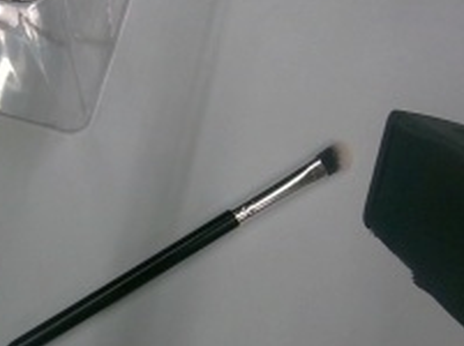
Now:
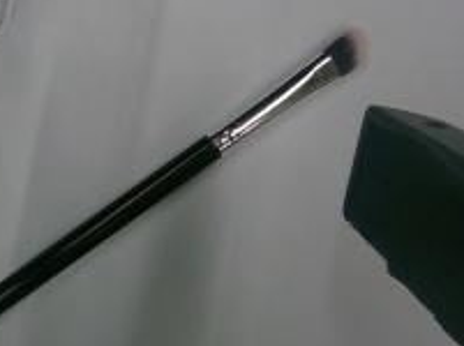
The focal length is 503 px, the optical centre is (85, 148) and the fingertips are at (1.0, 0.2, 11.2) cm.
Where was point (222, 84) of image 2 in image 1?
[242, 174]
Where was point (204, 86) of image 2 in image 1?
[228, 174]
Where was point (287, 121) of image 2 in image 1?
[289, 203]
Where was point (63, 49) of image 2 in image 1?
[130, 143]
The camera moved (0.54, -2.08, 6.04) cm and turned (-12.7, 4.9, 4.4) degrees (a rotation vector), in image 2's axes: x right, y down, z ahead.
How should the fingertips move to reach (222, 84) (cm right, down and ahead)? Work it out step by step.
Same point in image 1: (242, 174)
Lens distortion: small
Corrected for the turn = (242, 174) rotated by (12.7, -4.9, -4.4) degrees = (195, 52)
Shift in y = 52 - 84 = -32 px
Pixels from centre = 52 - 148 = -96 px
Depth = (focal length * move down - pixels from centre * move ahead) / shift = (503 * (-2.08) - (-96) * 6.04) / (-32) = (-1046.24 - (-579.84)) / (-32) = -466.4 / (-32) = 14.6 cm
Right of the camera = (x - centre x) * depth / focal length = (222 - 85) * 14.6 / 503 = 4.0 cm
Down from the camera = (y - centre y) * depth / focal length = (84 - 148) * 14.6 / 503 = -1.9 cm
Offset = (right, down, depth) - fingertips = (4.0, -1.9, 14.6) - (1.0, 0.2, 11.2) = (3.0, -2.1, 3.4) cm
Between the fingers? no
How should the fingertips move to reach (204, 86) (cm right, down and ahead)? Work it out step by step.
Same point in image 1: (228, 174)
Lens distortion: small
Corrected for the turn = (228, 174) rotated by (12.7, -4.9, -4.4) degrees = (181, 53)
Shift in y = 53 - 86 = -33 px
Pixels from centre = 53 - 148 = -95 px
Depth = (focal length * move down - pixels from centre * move ahead) / shift = (503 * (-2.08) - (-95) * 6.04) / (-33) = (-1046.24 - (-573.8)) / (-33) = -472.44 / (-33) = 14.3 cm
Right of the camera = (x - centre x) * depth / focal length = (204 - 85) * 14.3 / 503 = 3.4 cm
Down from the camera = (y - centre y) * depth / focal length = (86 - 148) * 14.3 / 503 = -1.8 cm
Offset = (right, down, depth) - fingertips = (3.4, -1.8, 14.3) - (1.0, 0.2, 11.2) = (2.4, -2.0, 3.1) cm
Between the fingers? no
